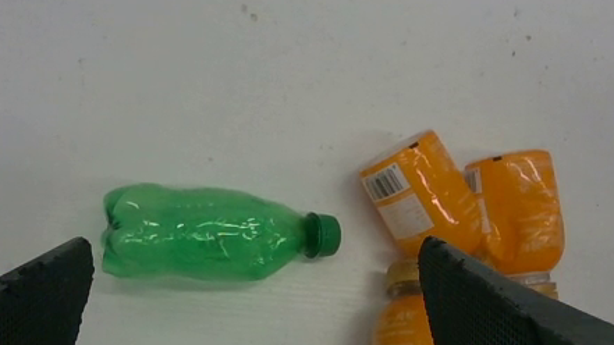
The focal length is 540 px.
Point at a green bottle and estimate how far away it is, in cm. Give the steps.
Position in the image: (208, 234)
Opposite edges: (106, 229), (339, 238)
Size in pixels = √((339 − 106)² + (238 − 229)²) = 233 px
Physical size ≈ 15.6 cm
Depth = focal length × physical size ÷ size in pixels = 540 × 15.6 ÷ 233 = 36.2 cm
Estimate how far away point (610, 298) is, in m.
0.438
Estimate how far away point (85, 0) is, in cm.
42.3
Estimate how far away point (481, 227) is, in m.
0.389
